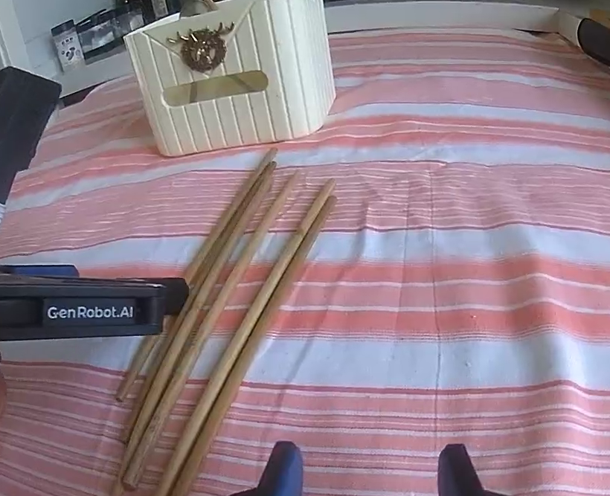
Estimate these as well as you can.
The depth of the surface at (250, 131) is 38.5cm.
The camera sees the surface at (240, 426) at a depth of 17.2cm.
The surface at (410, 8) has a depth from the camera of 68.7cm.
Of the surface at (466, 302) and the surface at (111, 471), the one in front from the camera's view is the surface at (111, 471).
